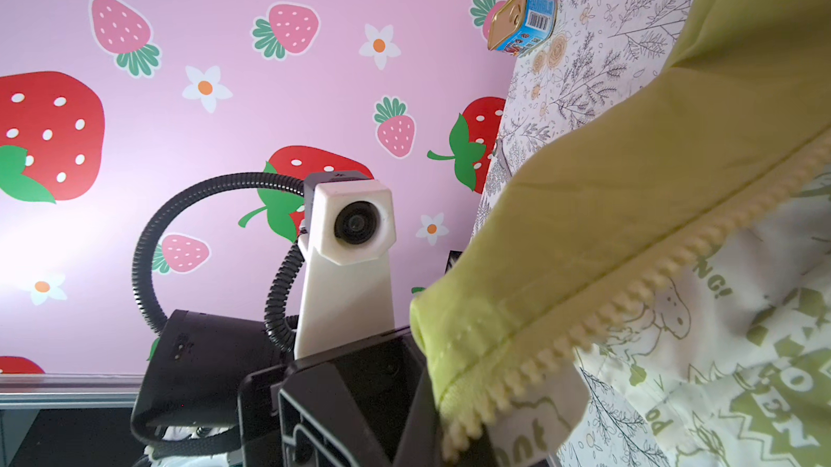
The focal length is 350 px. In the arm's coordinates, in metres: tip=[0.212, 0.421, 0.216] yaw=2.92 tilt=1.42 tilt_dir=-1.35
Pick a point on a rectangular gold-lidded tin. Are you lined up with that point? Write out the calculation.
Rectangular gold-lidded tin: at (524, 20)
Going straight down, the gripper lands at: (821, 409)
Gap right in the image ~ -0.090 m
Gap up in the image ~ 0.410 m
Image right, in the arm's axes = (cos(yaw), sin(yaw)) = (cos(2.92), sin(2.92)) = (-0.976, 0.220)
Image up, in the arm's axes = (-sin(yaw), cos(yaw)) = (-0.220, -0.976)
Move = gap right * image right + gap up * image up = -0.090 * (-0.976, 0.220) + 0.410 * (-0.220, -0.976) = (-0.002, -0.420) m
Goal = tip + move = (0.212, 0.421) + (-0.002, -0.420) = (0.210, 0.001) m
Length of the move = sqrt((-0.002)**2 + (-0.420)**2) = 0.420 m
Lined up (within 0.02 m)? 0.420 >= 0.02, so no
